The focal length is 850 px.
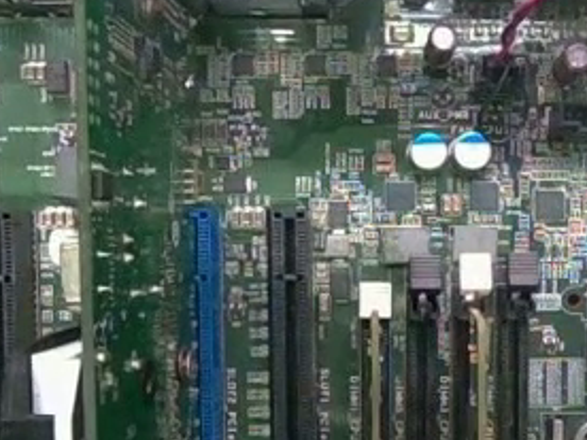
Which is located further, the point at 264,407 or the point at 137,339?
the point at 264,407

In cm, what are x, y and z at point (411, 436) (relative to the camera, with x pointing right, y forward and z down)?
(2.6, 18.4, 4.9)

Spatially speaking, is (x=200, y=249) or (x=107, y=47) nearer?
(x=107, y=47)

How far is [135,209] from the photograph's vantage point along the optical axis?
0.464 feet

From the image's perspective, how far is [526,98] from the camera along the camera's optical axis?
186 millimetres

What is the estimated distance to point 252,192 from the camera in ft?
0.63

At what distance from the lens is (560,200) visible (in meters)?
0.18

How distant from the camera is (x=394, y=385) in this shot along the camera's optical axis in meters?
0.18

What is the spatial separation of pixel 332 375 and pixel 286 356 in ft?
0.04

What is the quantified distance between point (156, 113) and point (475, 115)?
2.84 inches

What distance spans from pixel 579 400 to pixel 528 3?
88mm

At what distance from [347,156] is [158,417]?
7.2 centimetres

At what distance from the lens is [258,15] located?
19.3 cm

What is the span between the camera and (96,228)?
0.12 metres

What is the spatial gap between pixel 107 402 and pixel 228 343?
0.07m

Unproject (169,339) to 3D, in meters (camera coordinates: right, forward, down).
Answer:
(-0.022, 0.159, 0.022)

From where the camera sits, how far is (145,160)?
0.483ft

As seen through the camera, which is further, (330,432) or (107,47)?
(330,432)

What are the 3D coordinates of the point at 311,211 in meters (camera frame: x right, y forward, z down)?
(0.004, 0.190, -0.002)

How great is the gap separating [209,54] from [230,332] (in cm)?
6.2

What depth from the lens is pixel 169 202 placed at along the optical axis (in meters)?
0.16
